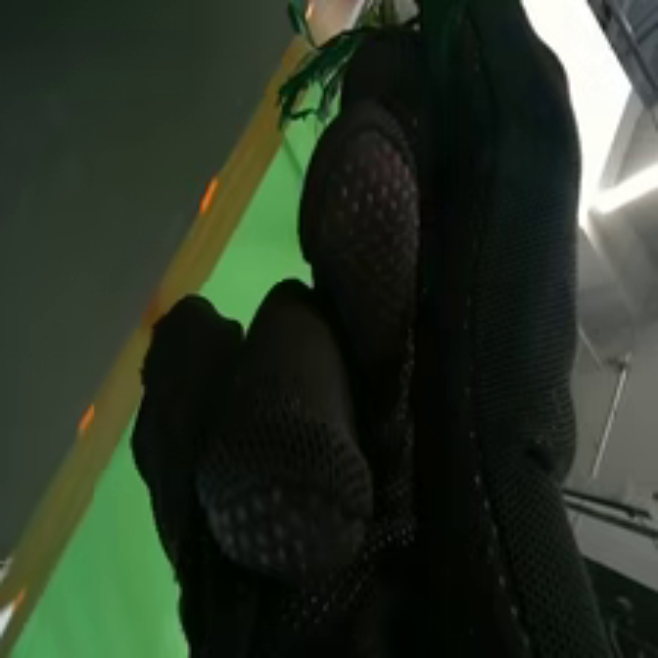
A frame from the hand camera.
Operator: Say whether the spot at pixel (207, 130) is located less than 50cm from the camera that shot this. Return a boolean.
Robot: True
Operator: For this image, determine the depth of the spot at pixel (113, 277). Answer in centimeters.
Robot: 23.5cm.
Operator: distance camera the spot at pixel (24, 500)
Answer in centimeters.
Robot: 26.7cm.
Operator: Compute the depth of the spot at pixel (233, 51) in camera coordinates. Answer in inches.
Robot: 9.4in.
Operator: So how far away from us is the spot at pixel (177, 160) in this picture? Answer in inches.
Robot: 9.4in.
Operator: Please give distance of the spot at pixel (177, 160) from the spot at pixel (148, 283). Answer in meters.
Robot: 0.076m.
